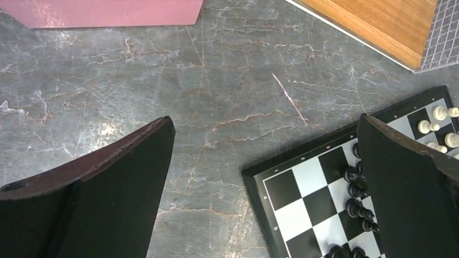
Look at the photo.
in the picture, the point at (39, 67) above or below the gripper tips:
above
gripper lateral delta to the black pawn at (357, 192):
right by 0.10 m
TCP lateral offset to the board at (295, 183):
right by 0.03 m
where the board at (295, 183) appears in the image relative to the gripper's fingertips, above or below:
below
